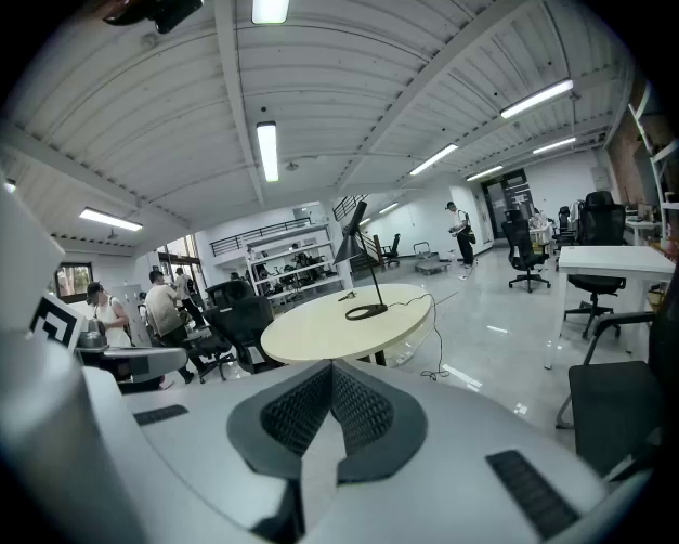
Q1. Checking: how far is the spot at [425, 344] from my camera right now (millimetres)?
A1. The distance between the lens and the spot at [425, 344] is 1574 millimetres.

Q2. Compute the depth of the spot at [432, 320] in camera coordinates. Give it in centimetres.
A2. The spot at [432, 320] sits 198.1 centimetres from the camera.

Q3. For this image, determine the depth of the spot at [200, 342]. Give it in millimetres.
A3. In camera coordinates, the spot at [200, 342] has a depth of 1645 millimetres.

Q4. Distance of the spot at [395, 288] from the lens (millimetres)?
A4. The range from the camera to the spot at [395, 288] is 1146 millimetres.

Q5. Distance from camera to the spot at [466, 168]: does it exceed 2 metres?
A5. yes

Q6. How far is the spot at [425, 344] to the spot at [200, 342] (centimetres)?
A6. From the spot at [425, 344] to the spot at [200, 342] it is 273.5 centimetres.

